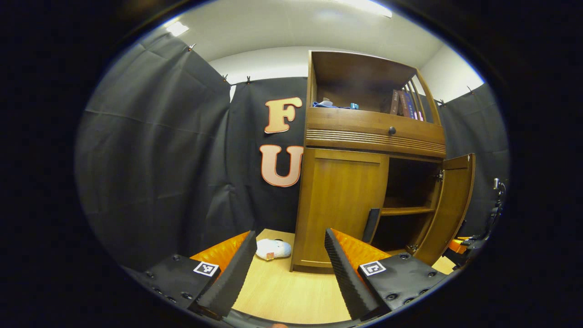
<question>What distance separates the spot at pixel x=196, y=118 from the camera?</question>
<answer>About 74.0 centimetres from the camera.</answer>
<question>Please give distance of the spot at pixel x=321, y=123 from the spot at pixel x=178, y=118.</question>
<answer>~74.2 centimetres</answer>
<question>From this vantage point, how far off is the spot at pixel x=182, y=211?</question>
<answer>About 61.0 centimetres.</answer>
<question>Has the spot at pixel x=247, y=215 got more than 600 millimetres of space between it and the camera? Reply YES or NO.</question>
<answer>YES.</answer>
